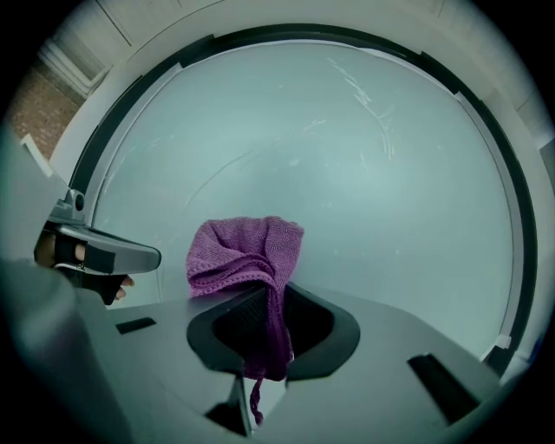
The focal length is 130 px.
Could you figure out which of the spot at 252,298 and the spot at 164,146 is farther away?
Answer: the spot at 164,146
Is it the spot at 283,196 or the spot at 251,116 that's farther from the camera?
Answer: the spot at 251,116
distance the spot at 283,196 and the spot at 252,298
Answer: 0.104 metres
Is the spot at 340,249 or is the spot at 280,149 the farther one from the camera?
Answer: the spot at 280,149
